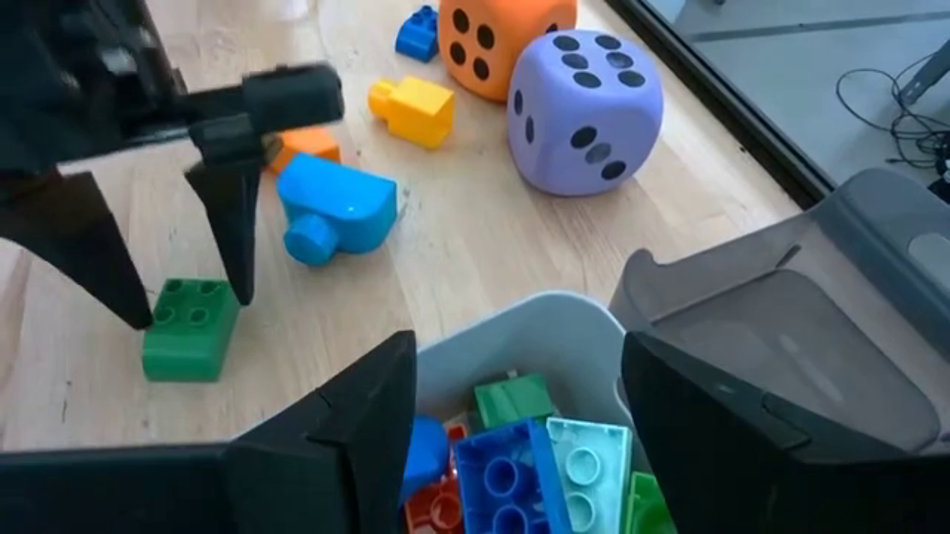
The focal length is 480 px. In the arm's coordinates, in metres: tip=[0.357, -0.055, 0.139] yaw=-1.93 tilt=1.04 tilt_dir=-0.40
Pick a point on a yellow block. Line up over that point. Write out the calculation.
Yellow block: pixel (413, 104)
Going straight down, the gripper lands at: (490, 458)
Offset right in the image: about -0.047 m
Offset up in the image: about 0.231 m
Image right, in the arm's axes = (cos(yaw), sin(yaw)) = (cos(-1.93), sin(-1.93)) = (-0.352, -0.936)
Image up, in the arm's axes = (-sin(yaw), cos(yaw)) = (0.936, -0.352)
Move = offset right * image right + offset up * image up = -0.047 * (-0.352, -0.936) + 0.231 * (0.936, -0.352) = (0.233, -0.037) m
New position = tip + move = (0.357, -0.055) + (0.233, -0.037) = (0.590, -0.092) m
Length of the move = sqrt(0.233^2 + (-0.037)^2) = 0.236 m
Lined up to begin with (within 0.02 m)? 0.236 >= 0.02, so no
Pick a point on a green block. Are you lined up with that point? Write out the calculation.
Green block: pixel (186, 341)
Going straight down, the gripper lands at: (490, 458)
Offset right in the image: about -0.138 m
Offset up in the image: about 0.058 m
Image right, in the arm's axes = (cos(yaw), sin(yaw)) = (cos(-1.93), sin(-1.93)) = (-0.352, -0.936)
Image up, in the arm's axes = (-sin(yaw), cos(yaw)) = (0.936, -0.352)
Move = offset right * image right + offset up * image up = -0.138 * (-0.352, -0.936) + 0.058 * (0.936, -0.352) = (0.103, 0.109) m
New position = tip + move = (0.357, -0.055) + (0.103, 0.109) = (0.460, 0.054) m
Length of the move = sqrt(0.103^2 + 0.109^2) = 0.150 m
Lined up (within 0.02 m)? 0.150 >= 0.02, so no
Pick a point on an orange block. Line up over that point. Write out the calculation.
Orange block: pixel (321, 141)
Going straight down, the gripper lands at: (490, 458)
Offset right in the image: about -0.099 m
Offset up in the image: about 0.187 m
Image right, in the arm's axes = (cos(yaw), sin(yaw)) = (cos(-1.93), sin(-1.93)) = (-0.352, -0.936)
Image up, in the arm's axes = (-sin(yaw), cos(yaw)) = (0.936, -0.352)
Move = offset right * image right + offset up * image up = -0.099 * (-0.352, -0.936) + 0.187 * (0.936, -0.352) = (0.210, 0.027) m
New position = tip + move = (0.357, -0.055) + (0.210, 0.027) = (0.567, -0.028) m
Length of the move = sqrt(0.210^2 + 0.027^2) = 0.212 m
Lined up to begin with (within 0.02 m)? 0.212 >= 0.02, so no
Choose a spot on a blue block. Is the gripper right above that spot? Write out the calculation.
Blue block: pixel (337, 199)
Going straight down, the gripper lands at: (490, 458)
Offset right in the image: about -0.081 m
Offset up in the image: about 0.141 m
Image right, in the arm's axes = (cos(yaw), sin(yaw)) = (cos(-1.93), sin(-1.93)) = (-0.352, -0.936)
Image up, in the arm's axes = (-sin(yaw), cos(yaw)) = (0.936, -0.352)
Move = offset right * image right + offset up * image up = -0.081 * (-0.352, -0.936) + 0.141 * (0.936, -0.352) = (0.160, 0.026) m
New position = tip + move = (0.357, -0.055) + (0.160, 0.026) = (0.517, -0.029) m
Length of the move = sqrt(0.160^2 + 0.026^2) = 0.162 m
Lined up (within 0.02 m)? 0.162 >= 0.02, so no
